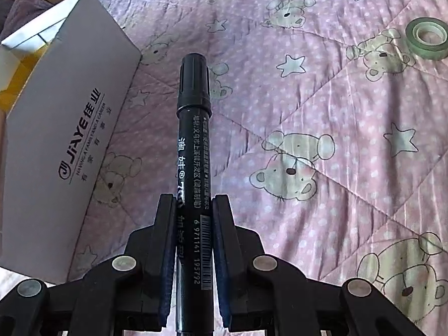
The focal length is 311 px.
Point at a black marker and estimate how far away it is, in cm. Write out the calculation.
Pixel: (191, 175)
Opposite edges: (177, 202), (211, 202)
Size in the image = 211 - 177 = 34 px
Actual size ≈ 1.3 cm
Depth = focal length * actual size / size in the image = 311 * 1.3 / 34 = 11.9 cm
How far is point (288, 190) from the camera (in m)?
0.212
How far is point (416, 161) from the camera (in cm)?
17.1
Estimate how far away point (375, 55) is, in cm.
23.2
